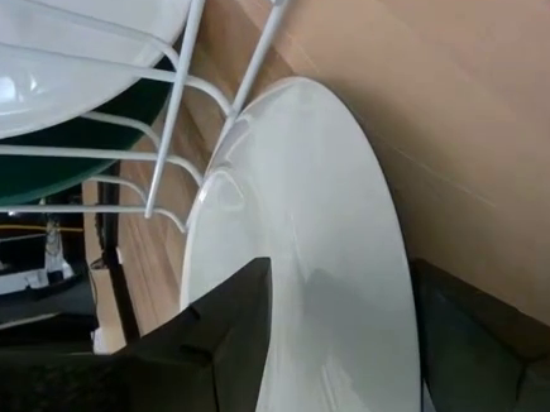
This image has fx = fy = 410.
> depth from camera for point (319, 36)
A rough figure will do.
approximately 0.15 metres
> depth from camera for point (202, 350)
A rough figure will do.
approximately 0.06 metres
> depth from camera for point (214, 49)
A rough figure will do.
approximately 0.23 metres
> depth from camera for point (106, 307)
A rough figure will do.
approximately 0.87 metres
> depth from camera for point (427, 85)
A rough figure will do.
approximately 0.11 metres
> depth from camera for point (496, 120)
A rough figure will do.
approximately 0.09 metres
